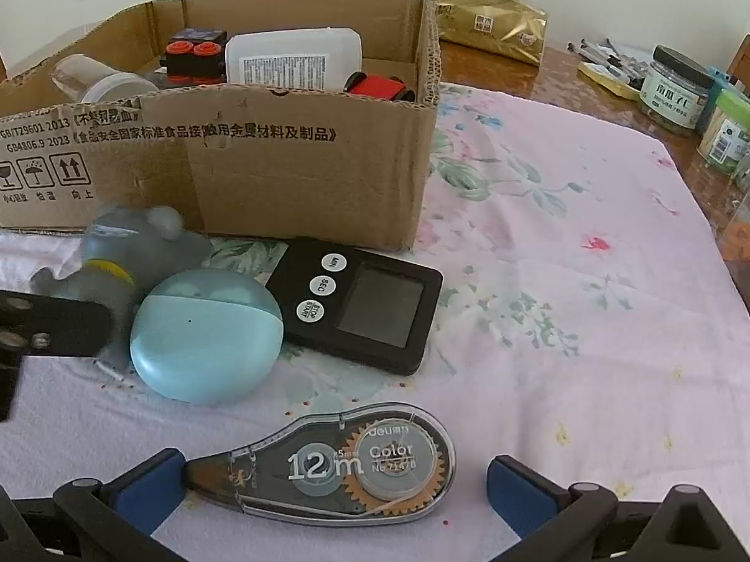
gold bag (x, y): (491, 25)
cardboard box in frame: 1
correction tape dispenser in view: 1
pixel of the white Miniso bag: not in this picture
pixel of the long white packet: not visible
